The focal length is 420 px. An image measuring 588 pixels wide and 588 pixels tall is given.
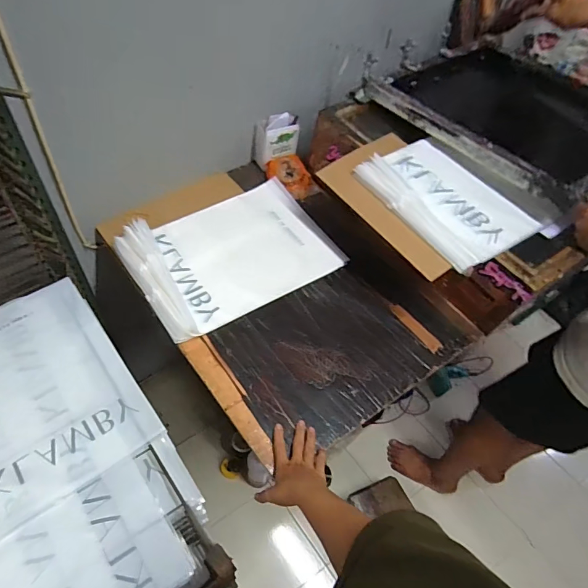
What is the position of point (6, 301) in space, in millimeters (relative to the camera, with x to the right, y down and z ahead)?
(-572, 15, 762)

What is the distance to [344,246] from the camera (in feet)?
3.35

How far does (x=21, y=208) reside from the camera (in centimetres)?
63.1

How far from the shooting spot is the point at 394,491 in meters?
1.33

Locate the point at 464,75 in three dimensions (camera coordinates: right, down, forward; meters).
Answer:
(0.416, -0.536, 1.224)

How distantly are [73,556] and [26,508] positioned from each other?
0.11m

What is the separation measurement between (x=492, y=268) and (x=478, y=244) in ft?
0.18

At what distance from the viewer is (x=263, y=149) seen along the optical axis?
112.2cm

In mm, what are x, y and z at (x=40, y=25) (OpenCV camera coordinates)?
(-453, -469, 754)

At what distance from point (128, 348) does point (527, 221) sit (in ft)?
3.71

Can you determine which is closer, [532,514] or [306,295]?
[306,295]

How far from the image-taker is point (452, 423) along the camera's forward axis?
1612mm

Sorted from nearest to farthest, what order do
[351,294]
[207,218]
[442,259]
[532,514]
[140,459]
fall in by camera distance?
[140,459], [442,259], [351,294], [207,218], [532,514]

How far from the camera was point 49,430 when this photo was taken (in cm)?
61.4

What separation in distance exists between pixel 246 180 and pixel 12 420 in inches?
33.42

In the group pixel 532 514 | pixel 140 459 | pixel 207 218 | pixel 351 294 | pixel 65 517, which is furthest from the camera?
pixel 532 514

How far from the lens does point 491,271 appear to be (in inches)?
33.81

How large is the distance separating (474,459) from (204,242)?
1.20m

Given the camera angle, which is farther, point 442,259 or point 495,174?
point 495,174

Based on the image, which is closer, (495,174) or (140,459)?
(140,459)

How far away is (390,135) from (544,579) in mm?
1545

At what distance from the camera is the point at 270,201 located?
1.08 m

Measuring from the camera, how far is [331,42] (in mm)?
1144
